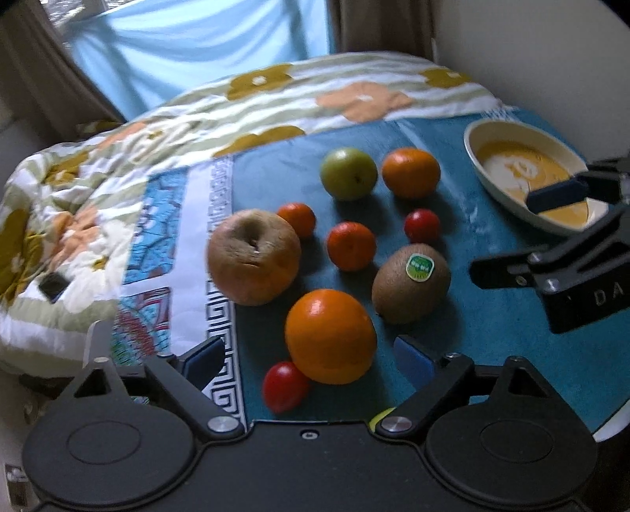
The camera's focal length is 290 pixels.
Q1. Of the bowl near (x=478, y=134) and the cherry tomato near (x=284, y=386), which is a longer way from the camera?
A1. bowl

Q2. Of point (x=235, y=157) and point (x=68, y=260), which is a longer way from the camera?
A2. point (x=68, y=260)

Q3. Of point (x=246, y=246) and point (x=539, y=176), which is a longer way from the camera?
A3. point (x=539, y=176)

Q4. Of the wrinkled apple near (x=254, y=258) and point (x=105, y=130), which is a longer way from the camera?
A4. point (x=105, y=130)

